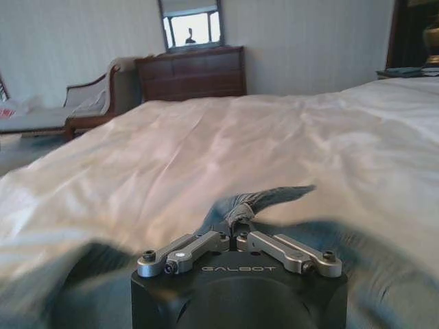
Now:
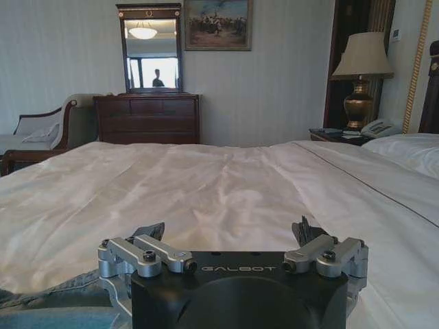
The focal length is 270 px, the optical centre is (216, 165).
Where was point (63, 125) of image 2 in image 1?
[110, 91]
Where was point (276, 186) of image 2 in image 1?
[386, 127]
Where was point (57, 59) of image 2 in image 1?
[94, 24]
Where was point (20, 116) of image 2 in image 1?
[68, 88]
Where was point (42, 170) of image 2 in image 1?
[111, 130]
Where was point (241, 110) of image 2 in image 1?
[289, 60]
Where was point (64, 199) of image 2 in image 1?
[147, 155]
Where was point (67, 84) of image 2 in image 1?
[106, 50]
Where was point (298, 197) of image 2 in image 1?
[423, 137]
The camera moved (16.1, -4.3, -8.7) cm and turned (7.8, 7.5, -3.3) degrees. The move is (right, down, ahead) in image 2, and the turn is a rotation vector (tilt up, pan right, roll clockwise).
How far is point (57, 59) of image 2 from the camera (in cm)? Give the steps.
In image 1: (94, 24)
Lens distortion: small
With the camera's turn undone = (94, 24) rotated by (-7.8, -7.5, 3.3) degrees = (66, 53)
Disparity in x = 66 - 57 = 9 px, too small to triangulate
Estimated depth ≈ 328.2 cm
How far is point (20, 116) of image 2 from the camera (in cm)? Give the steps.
In image 1: (68, 88)
Lens distortion: small
With the camera's turn undone = (68, 88) rotated by (-7.8, -7.5, 3.3) degrees = (28, 112)
Disparity in x = 28 - 20 = 8 px, too small to triangulate
Estimated depth ≈ 344.5 cm
